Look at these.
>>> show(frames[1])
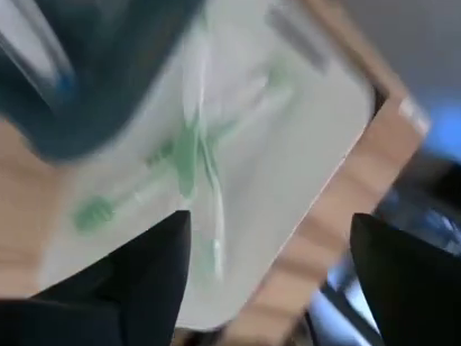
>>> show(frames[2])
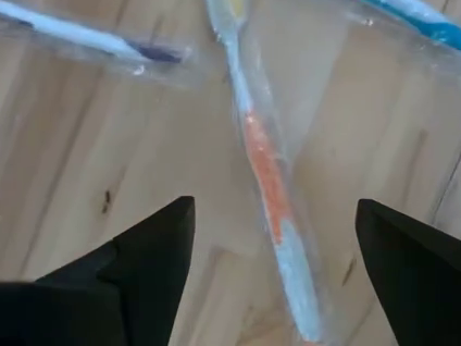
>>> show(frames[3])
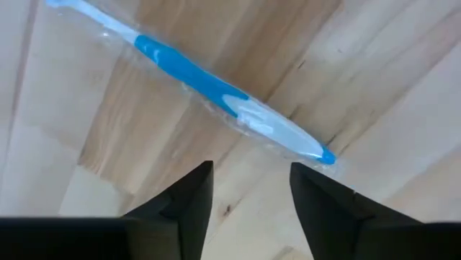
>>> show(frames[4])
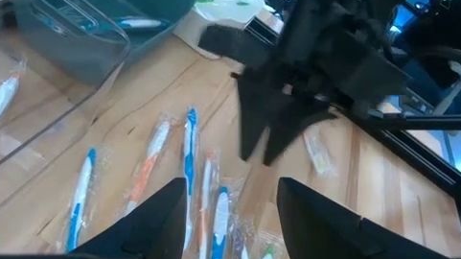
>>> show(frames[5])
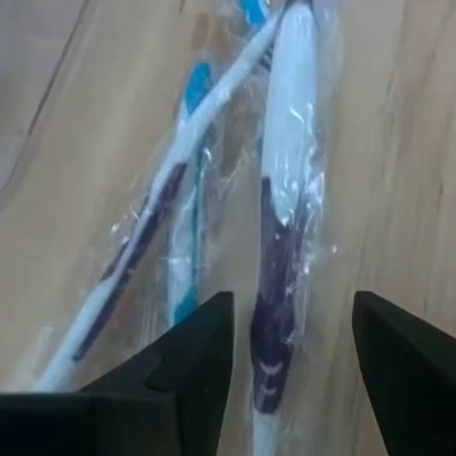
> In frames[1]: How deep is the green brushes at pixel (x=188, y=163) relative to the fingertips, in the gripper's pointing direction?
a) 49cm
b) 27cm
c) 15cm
c) 15cm
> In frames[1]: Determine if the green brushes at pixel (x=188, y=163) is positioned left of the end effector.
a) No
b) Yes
b) Yes
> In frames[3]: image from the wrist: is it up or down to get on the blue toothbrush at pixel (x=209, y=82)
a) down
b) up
b) up
